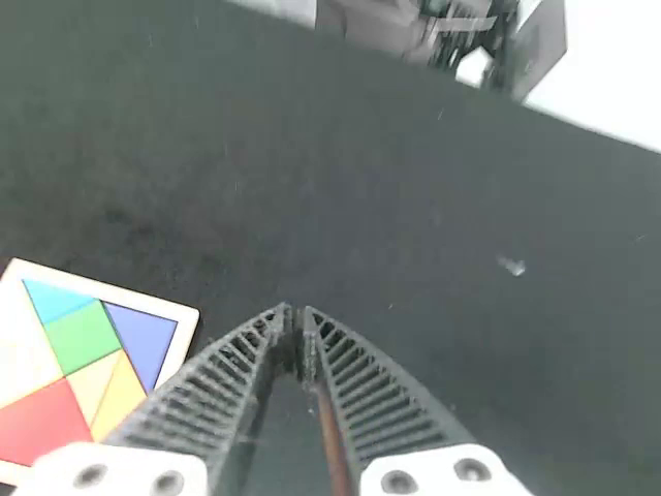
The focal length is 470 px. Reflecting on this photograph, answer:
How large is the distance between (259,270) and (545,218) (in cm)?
24.4

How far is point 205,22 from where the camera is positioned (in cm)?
40.4

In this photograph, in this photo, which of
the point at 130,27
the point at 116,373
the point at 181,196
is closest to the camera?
the point at 116,373

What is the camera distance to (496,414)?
1.067ft

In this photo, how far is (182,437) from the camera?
82mm

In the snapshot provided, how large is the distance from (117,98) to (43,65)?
0.202ft

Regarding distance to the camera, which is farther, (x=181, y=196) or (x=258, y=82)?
(x=258, y=82)

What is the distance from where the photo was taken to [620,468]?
0.33 meters

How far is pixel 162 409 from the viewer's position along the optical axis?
8.7 centimetres

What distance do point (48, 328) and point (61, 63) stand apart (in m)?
0.21

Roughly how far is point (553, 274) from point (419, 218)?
0.12 meters

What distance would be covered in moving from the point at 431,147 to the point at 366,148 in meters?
0.06

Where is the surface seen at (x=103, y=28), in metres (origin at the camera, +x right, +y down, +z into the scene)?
(-0.179, -0.172, 0.382)

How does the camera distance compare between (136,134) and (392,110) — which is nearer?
(136,134)

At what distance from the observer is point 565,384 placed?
34.4cm

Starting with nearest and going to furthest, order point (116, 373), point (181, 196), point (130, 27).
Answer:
1. point (116, 373)
2. point (181, 196)
3. point (130, 27)

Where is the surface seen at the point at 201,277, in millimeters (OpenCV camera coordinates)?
(-84, 25, 320)

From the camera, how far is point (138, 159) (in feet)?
1.13

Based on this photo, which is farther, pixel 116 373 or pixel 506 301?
pixel 506 301

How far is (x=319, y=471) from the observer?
0.949ft

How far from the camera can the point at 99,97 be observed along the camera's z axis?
1.173ft

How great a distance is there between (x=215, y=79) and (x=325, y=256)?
0.17 m

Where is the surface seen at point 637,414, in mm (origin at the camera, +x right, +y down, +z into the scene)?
(232, 129, 347)
